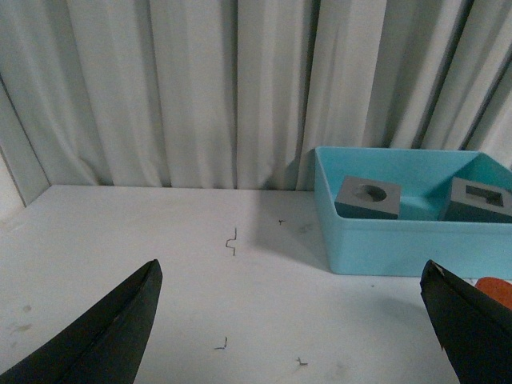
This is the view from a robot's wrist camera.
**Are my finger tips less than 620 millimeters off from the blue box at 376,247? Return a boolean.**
true

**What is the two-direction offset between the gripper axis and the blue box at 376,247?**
151 millimeters to the right, then 198 millimeters down

